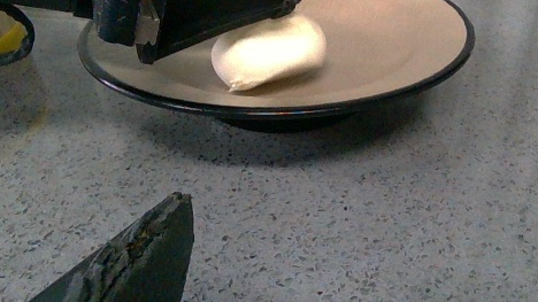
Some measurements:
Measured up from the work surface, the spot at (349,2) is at 37 millimeters.
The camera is 143 millimeters above the work surface.
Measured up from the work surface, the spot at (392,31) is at 32 millimeters.
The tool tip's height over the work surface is 73 millimeters.
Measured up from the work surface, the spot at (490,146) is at 0 millimeters.
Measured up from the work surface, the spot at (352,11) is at 33 millimeters.
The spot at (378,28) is 30 millimeters above the work surface.
